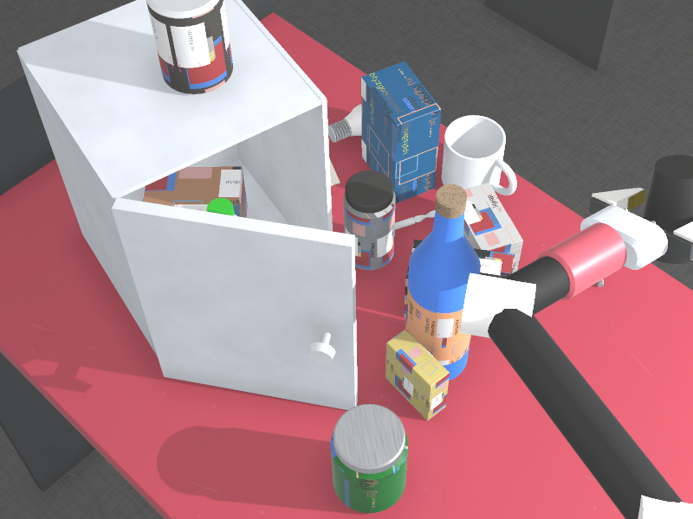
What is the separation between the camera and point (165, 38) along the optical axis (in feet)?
3.389

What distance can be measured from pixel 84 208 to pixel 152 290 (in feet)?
0.649

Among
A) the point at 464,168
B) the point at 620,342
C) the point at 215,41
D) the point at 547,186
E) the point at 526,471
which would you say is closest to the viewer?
the point at 215,41

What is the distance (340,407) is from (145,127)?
399 millimetres

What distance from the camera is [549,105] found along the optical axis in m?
2.529

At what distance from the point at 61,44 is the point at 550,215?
25.81 inches

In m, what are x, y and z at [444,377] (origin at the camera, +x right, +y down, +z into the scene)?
(0.108, 0.130, 1.172)

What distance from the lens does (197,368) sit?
4.036 feet

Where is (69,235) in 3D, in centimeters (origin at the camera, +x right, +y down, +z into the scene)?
(-36.4, -3.1, 139.6)

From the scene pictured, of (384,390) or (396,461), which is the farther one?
(384,390)

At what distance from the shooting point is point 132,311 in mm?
1295

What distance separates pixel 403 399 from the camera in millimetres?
1244

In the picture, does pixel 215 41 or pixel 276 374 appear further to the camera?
pixel 276 374

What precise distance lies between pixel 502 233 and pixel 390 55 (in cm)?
143.1

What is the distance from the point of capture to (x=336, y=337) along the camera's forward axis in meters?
1.109

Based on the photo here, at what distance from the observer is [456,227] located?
105.4cm

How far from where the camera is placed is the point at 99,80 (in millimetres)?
1108
